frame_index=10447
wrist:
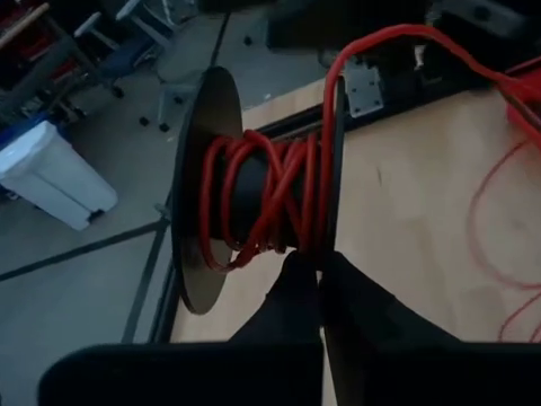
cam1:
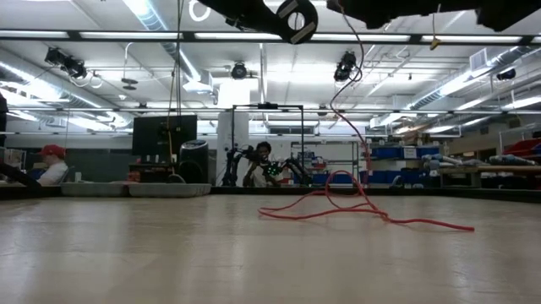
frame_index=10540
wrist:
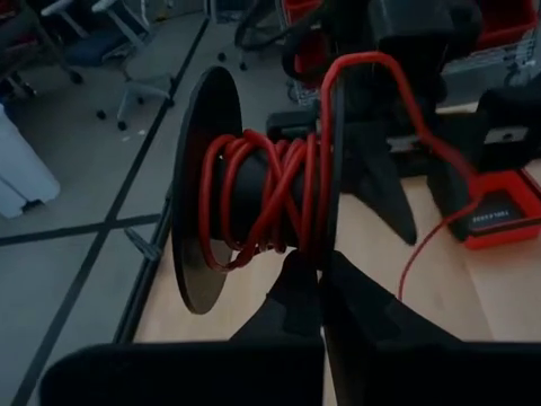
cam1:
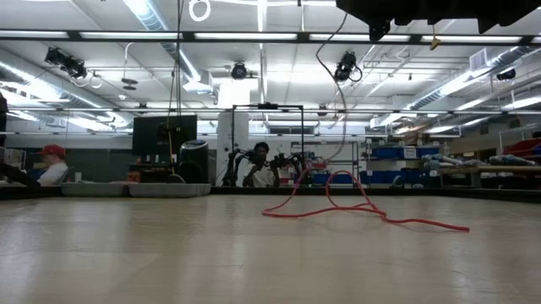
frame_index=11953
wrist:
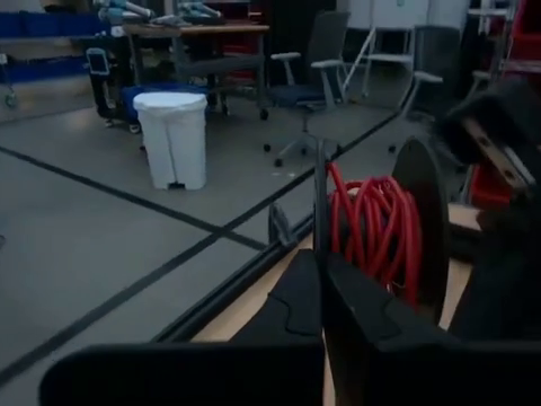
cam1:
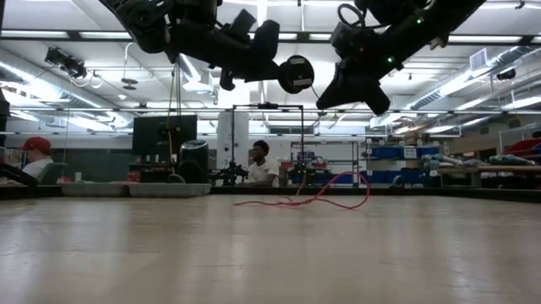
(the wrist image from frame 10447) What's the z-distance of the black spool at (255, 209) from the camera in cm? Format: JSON {"answer_cm": 12}
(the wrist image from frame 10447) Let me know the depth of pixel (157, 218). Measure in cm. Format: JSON {"answer_cm": 213}
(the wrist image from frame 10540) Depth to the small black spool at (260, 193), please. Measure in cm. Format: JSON {"answer_cm": 12}
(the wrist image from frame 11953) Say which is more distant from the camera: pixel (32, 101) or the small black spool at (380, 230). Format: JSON {"answer": "pixel (32, 101)"}
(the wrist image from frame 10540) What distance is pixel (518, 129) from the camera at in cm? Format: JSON {"answer_cm": 23}
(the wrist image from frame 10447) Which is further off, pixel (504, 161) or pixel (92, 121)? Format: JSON {"answer": "pixel (92, 121)"}
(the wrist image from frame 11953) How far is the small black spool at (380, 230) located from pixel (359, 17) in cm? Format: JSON {"answer_cm": 496}
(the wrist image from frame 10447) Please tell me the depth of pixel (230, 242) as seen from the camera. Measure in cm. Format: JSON {"answer_cm": 12}
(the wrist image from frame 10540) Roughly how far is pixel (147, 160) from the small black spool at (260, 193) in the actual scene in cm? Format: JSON {"answer_cm": 240}
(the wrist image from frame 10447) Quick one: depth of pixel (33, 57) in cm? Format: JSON {"answer_cm": 348}
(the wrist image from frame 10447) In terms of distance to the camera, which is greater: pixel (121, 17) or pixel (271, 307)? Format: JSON {"answer": "pixel (121, 17)"}
